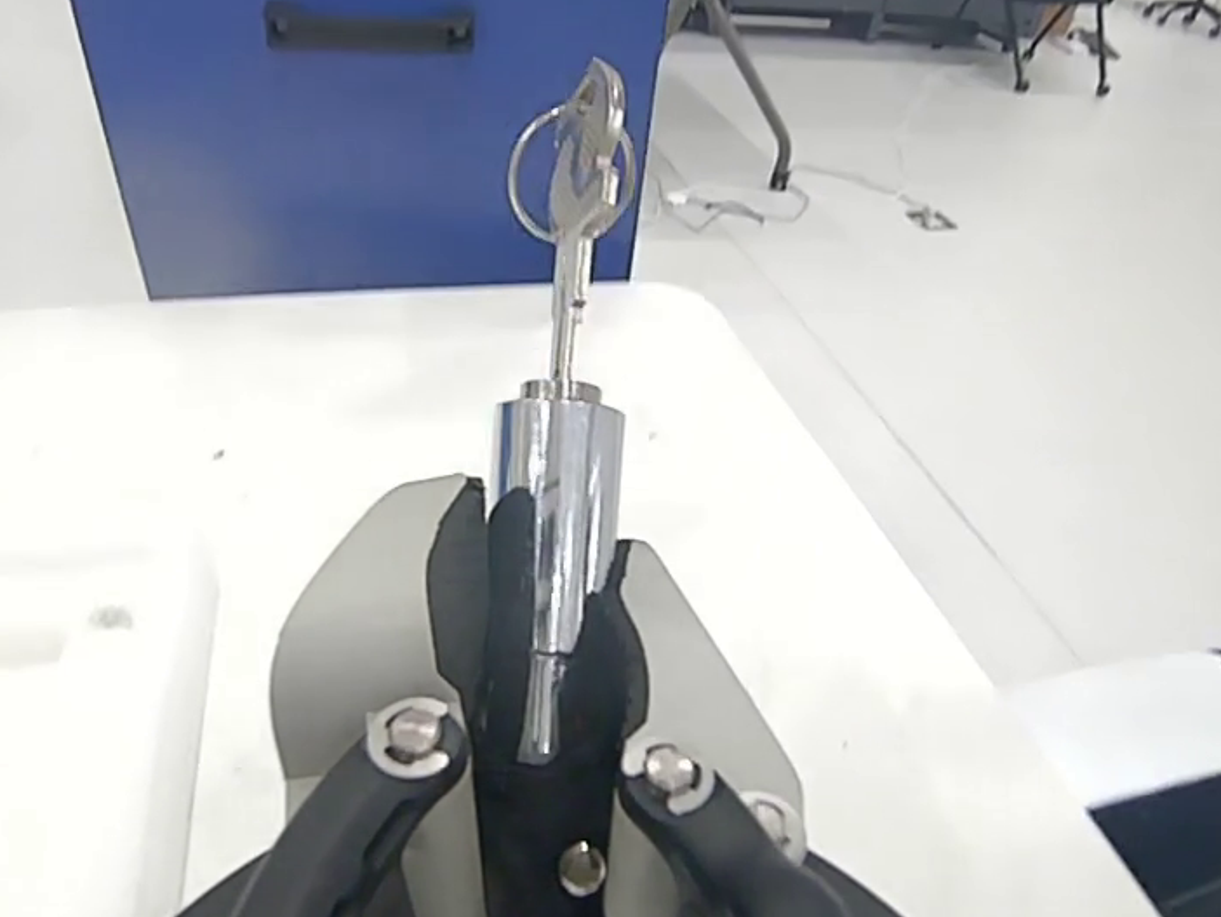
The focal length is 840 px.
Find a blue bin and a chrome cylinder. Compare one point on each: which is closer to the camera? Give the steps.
Blue bin: pixel (319, 63), depth: about 57.1 cm
Chrome cylinder: pixel (559, 446), depth: about 11.6 cm
Depths: 11.6 < 57.1
Answer: chrome cylinder
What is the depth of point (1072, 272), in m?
2.259
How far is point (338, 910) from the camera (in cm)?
7.6
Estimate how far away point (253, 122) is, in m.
0.594
